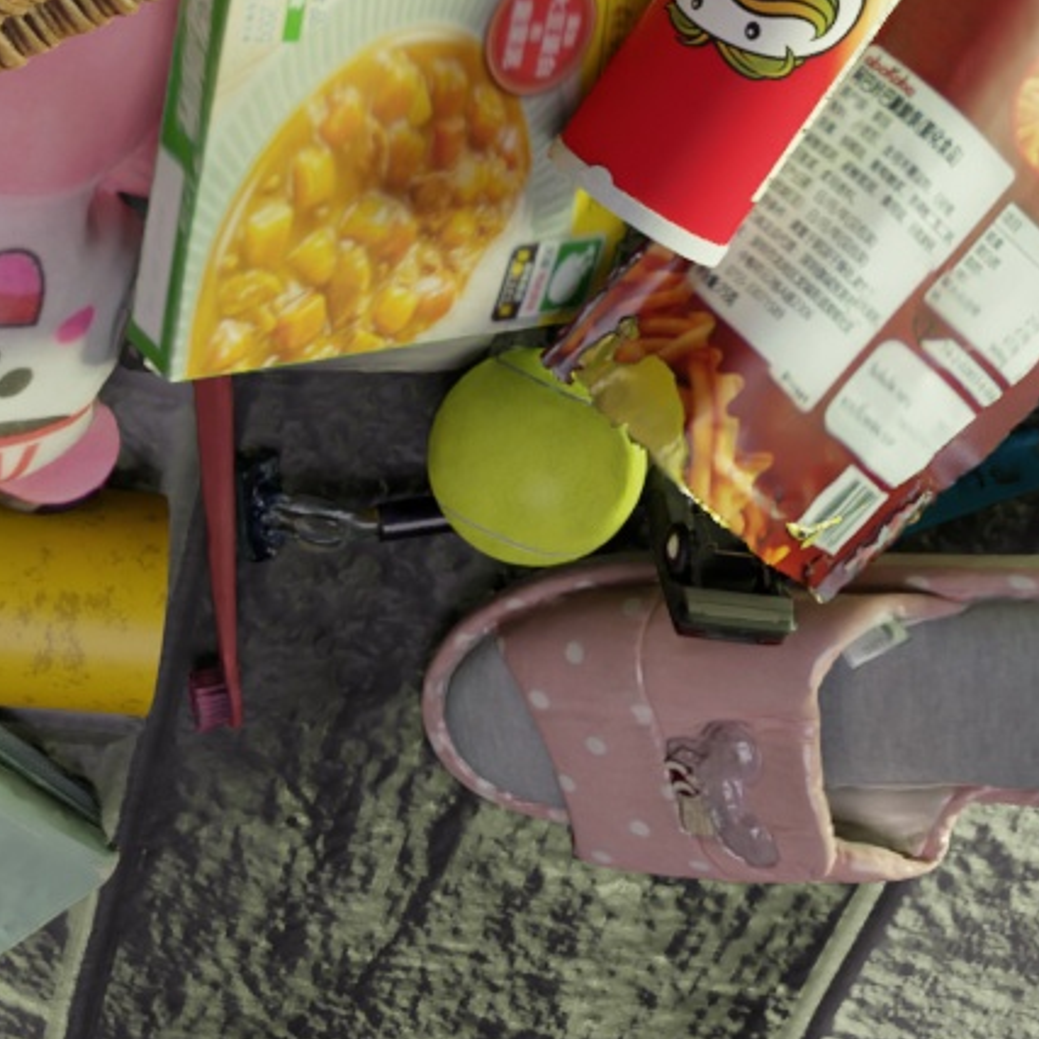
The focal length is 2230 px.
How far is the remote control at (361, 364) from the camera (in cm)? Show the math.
Edge pixels: (123, 354), (486, 354)
Physical span across the view ≈ 10.2 cm
Apparent span = 486 − 123 = 363 px
Distance = focal length × physical span ÷ apparent span = 2230 × 10.2 ÷ 363 = 62.7 cm
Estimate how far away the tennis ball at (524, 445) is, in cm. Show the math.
Edge pixels: (446, 392), (608, 541)
Physical span across the view ≈ 6.6 cm
Apparent span = √((608 − 446)² + (541 − 392)²) = 220 px
Distance = focal length × physical span ÷ apparent span = 2230 × 6.6 ÷ 220 = 66.9 cm
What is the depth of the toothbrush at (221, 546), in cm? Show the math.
Edge pixels: (208, 378), (215, 729)
Physical span across the view ≈ 11.1 cm
Apparent span = √((215 − 208)² + (729 − 378)²) = 351 px
Distance = focal length × physical span ÷ apparent span = 2230 × 11.1 ÷ 351 = 70.5 cm
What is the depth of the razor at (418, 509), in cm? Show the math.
Edge pixels: (238, 507), (628, 517)
Physical span across the view ≈ 12.4 cm
Apparent span = √((628 − 238)² + (517 − 507)²) = 390 px
Distance = focal length × physical span ÷ apparent span = 2230 × 12.4 ÷ 390 = 70.9 cm
